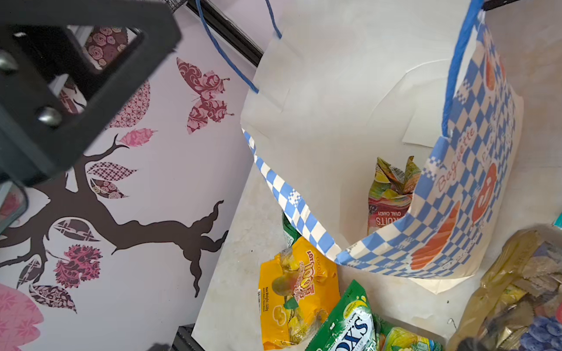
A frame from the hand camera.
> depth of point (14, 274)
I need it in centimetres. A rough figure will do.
I'd estimate 60 cm.
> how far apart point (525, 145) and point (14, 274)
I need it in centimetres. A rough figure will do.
My estimate is 87 cm.
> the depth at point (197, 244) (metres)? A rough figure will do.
0.80 m, roughly.
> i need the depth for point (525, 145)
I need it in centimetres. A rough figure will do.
35 cm or so.
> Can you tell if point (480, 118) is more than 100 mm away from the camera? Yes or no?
yes
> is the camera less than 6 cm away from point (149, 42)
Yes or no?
no
